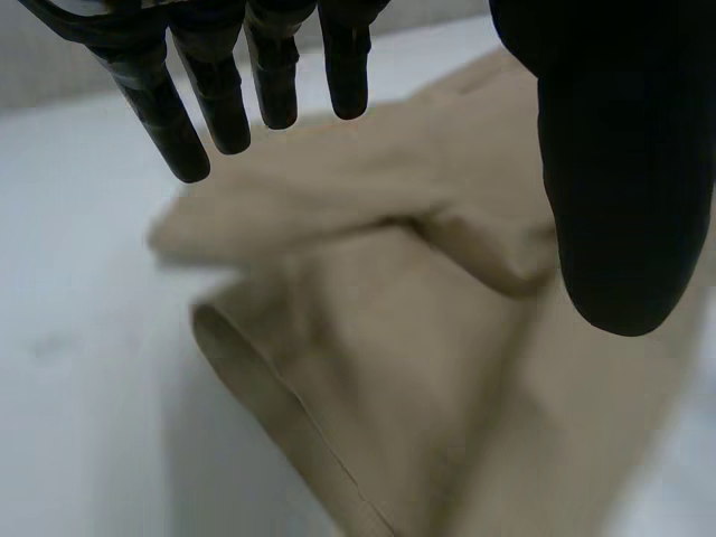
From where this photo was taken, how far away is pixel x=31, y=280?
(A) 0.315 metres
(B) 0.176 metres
(A) 0.315 metres
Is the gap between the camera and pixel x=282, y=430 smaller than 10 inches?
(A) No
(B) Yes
(B) Yes
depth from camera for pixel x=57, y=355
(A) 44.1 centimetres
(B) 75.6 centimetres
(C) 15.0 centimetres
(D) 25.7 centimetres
(D) 25.7 centimetres
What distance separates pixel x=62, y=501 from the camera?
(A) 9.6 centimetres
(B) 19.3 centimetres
(B) 19.3 centimetres
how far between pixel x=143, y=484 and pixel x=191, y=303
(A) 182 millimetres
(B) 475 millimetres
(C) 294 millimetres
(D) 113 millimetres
(D) 113 millimetres
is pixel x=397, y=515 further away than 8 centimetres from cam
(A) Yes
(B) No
(A) Yes
